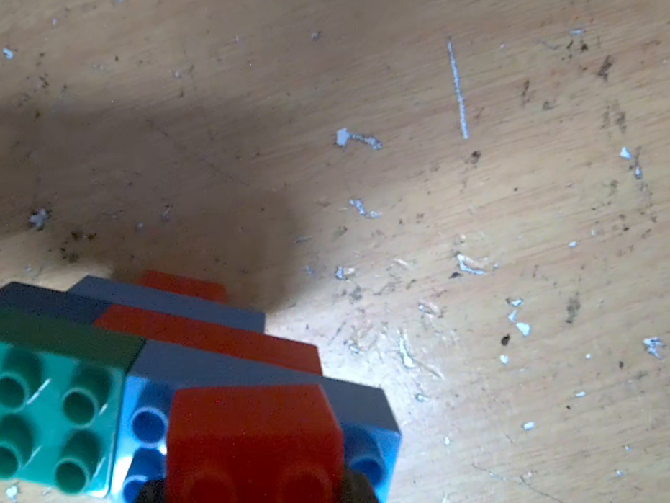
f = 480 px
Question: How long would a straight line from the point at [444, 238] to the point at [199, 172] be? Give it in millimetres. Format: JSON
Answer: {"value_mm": 91}

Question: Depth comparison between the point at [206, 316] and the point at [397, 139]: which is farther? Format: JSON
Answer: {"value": "point at [397, 139]"}

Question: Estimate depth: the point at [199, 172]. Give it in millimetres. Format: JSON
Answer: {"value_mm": 169}

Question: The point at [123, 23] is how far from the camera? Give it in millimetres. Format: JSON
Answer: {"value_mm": 156}

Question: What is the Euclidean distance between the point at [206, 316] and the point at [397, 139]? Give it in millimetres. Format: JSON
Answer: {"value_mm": 88}

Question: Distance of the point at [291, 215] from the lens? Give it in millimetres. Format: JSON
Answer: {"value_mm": 177}

